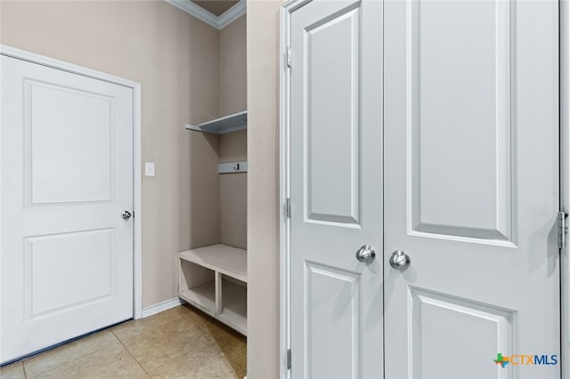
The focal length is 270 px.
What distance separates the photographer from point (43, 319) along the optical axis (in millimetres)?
1857

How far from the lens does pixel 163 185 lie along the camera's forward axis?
249 centimetres

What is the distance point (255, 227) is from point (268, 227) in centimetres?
9

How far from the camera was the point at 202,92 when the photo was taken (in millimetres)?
2793

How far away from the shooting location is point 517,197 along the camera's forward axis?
73 centimetres

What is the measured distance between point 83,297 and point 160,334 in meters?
0.64

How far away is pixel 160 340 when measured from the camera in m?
1.99

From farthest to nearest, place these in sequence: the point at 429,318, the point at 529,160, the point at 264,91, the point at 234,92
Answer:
the point at 234,92 → the point at 264,91 → the point at 429,318 → the point at 529,160

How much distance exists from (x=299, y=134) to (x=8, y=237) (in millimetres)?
1996

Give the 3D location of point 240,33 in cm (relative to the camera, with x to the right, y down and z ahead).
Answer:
(-46, -158, 273)

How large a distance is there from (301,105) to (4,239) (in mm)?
2053

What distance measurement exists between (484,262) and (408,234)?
214mm

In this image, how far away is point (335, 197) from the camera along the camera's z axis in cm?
109

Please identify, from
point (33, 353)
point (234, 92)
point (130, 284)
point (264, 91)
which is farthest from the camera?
point (234, 92)

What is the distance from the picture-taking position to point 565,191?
667 mm

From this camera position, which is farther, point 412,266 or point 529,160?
point 412,266

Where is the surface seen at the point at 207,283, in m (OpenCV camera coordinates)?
(-0.80, 0.97, 2.79)

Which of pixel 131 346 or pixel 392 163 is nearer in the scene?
pixel 392 163

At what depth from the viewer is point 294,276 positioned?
4.04 feet

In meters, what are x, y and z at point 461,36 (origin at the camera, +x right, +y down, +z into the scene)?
(0.53, -0.45, 0.80)

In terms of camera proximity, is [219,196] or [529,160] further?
[219,196]

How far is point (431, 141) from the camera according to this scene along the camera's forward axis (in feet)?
2.83

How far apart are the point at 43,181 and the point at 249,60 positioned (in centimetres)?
166
